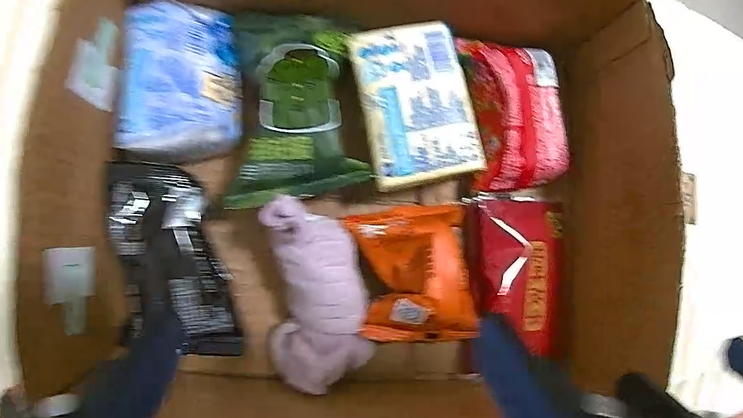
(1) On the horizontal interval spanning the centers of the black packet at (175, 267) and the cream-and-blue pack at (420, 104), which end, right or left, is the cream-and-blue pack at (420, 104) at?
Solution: right
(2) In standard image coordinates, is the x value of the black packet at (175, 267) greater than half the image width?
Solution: no
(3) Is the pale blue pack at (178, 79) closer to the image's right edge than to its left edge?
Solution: no
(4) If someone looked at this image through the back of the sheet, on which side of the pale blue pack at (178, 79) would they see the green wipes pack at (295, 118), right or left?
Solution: left
